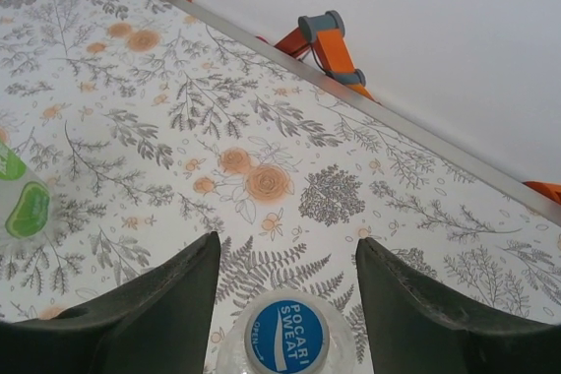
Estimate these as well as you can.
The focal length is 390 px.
Would a gripper nudging the green-tinted bottle at pixel (10, 202) straight to the image's closest side edge push it right or left?
[A] right
[B] left
B

Of the green-tinted bottle at pixel (10, 202) or the white-rimmed cap at pixel (284, 341), which would a left-moving sweep hit last?
[A] the white-rimmed cap
[B] the green-tinted bottle
B

Would the green-tinted bottle at pixel (10, 202) need a longer hook than the white-rimmed cap at pixel (284, 341) to pull it in to the camera?
[A] no
[B] yes
B

If the rule is 'grab the green-tinted bottle at pixel (10, 202) unless it is closer to the camera than the white-rimmed cap at pixel (284, 341)', should the green-tinted bottle at pixel (10, 202) be grabbed?
[A] no
[B] yes
B

